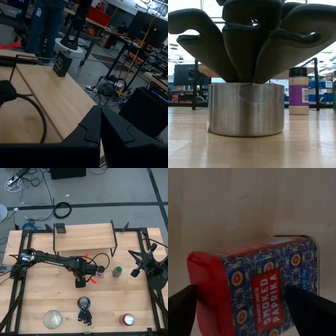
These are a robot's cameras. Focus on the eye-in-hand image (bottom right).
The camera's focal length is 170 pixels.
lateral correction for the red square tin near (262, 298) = 1 centimetre to the right
